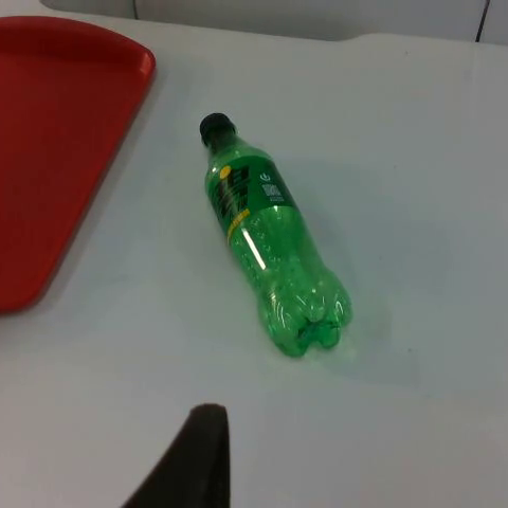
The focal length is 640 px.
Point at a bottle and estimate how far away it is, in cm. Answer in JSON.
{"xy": [304, 301], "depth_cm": 43.7}
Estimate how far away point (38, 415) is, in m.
0.427
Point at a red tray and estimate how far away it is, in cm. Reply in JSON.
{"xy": [31, 100], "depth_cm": 65.0}
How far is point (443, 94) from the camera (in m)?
0.656
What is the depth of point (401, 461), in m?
0.405
